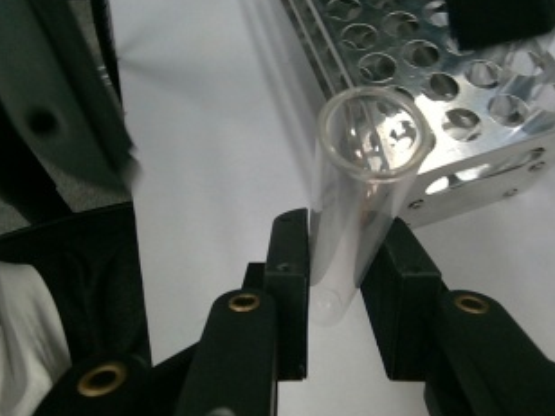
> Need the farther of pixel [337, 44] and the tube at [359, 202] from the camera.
pixel [337, 44]
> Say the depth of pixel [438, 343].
0.070 meters
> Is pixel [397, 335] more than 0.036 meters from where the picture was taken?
yes
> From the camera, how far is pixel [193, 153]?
0.277 meters
